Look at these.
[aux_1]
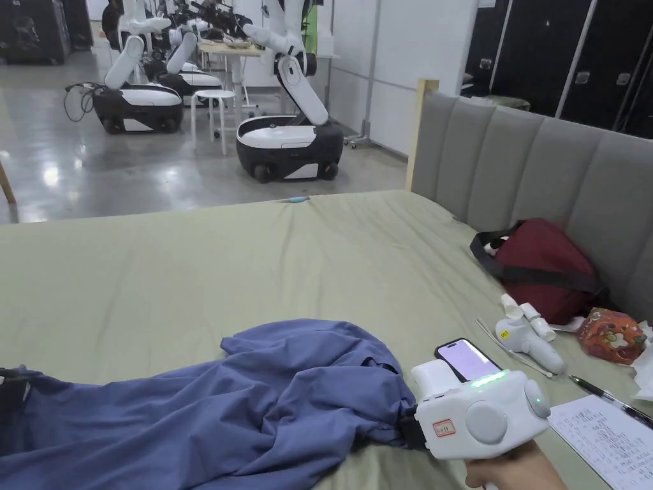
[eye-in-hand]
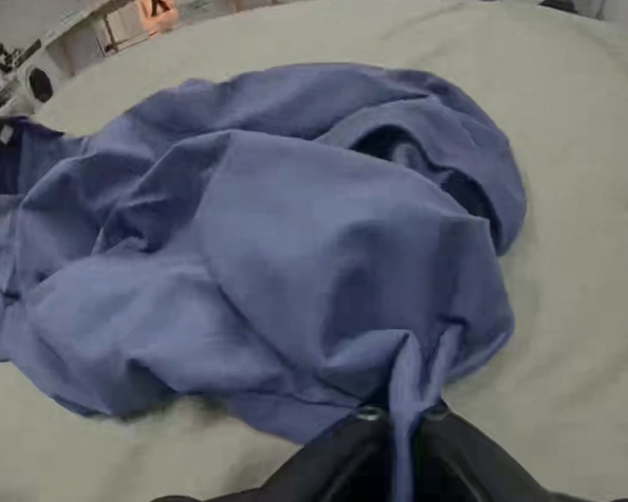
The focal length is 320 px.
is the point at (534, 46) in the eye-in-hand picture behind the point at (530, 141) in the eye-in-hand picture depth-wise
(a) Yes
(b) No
a
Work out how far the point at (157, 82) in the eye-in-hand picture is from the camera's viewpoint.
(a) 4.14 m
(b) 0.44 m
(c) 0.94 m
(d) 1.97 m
b
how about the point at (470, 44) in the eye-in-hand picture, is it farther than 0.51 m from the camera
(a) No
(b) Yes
a
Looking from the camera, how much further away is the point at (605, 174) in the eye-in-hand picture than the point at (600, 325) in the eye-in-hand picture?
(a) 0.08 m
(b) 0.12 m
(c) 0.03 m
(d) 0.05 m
d
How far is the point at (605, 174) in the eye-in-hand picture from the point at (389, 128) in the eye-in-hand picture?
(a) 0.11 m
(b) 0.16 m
b
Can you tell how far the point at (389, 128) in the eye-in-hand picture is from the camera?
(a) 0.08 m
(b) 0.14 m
b
